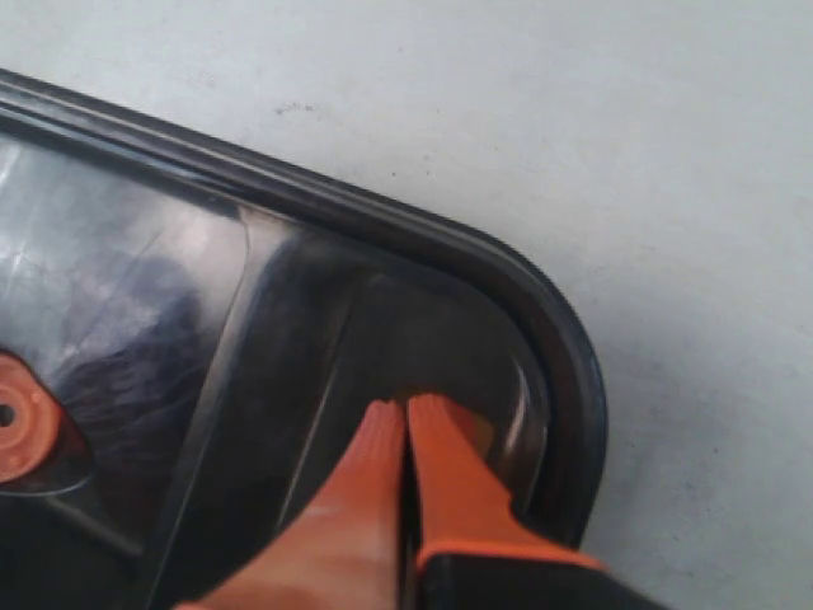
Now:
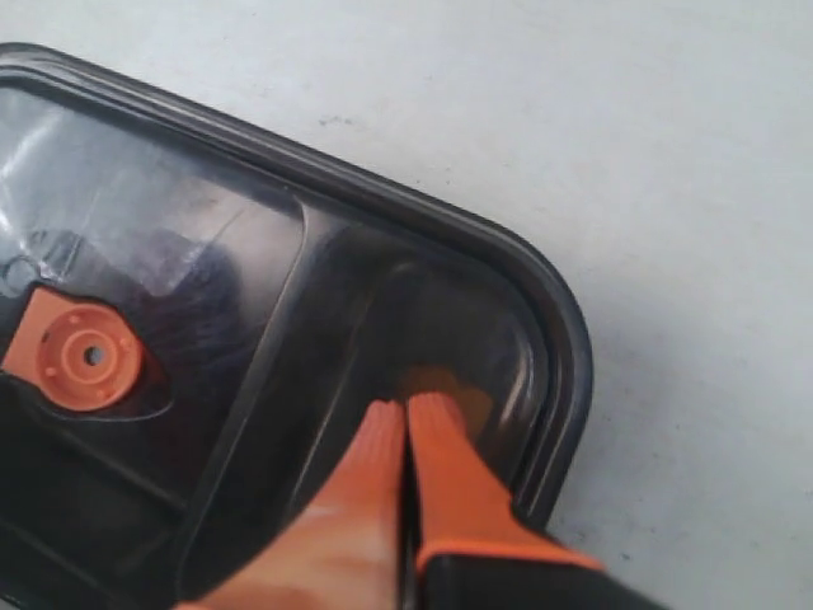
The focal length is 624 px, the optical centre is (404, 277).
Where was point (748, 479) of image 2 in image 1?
[803, 510]
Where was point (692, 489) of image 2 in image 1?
[736, 524]
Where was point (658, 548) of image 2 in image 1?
[697, 594]
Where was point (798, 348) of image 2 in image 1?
out of view
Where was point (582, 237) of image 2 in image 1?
[589, 229]
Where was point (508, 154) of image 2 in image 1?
[496, 135]
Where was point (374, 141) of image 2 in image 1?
[339, 130]
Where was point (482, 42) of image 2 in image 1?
out of view
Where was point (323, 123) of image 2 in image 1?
[279, 112]
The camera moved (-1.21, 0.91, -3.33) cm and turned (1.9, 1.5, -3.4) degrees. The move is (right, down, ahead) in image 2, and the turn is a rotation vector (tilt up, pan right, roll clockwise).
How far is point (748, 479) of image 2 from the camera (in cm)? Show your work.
Same point in image 1: (803, 510)
Lens distortion: small
With the camera's turn undone = (803, 510) rotated by (-1.9, -1.5, 3.4) degrees = (771, 553)
Parallax in y = 553 - 479 = 74 px
Pixels from centre = 553 - 277 = 276 px
Depth = (focal length * move down - pixels from centre * move ahead) / parallax = (624 * 0.91 - 276 * (-3.33)) / 74 = (567.84 - (-919.08)) / 74 = 1486.92 / 74 = 20.1 cm
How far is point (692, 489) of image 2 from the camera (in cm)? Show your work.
Same point in image 1: (736, 524)
Lens distortion: small
With the camera's turn undone = (736, 524) rotated by (-1.9, -1.5, 3.4) degrees = (704, 564)
Parallax in y = 564 - 489 = 75 px
Pixels from centre = 564 - 277 = 287 px
Depth = (focal length * move down - pixels from centre * move ahead) / parallax = (624 * 0.91 - 287 * (-3.33)) / 75 = (567.84 - (-955.71)) / 75 = 1523.55 / 75 = 20.3 cm
